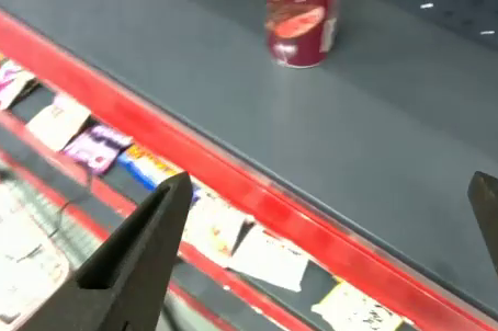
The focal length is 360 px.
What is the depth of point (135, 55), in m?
0.35
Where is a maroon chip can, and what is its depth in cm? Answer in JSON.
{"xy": [300, 20], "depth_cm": 31.1}
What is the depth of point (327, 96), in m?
0.34
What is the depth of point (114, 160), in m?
0.77
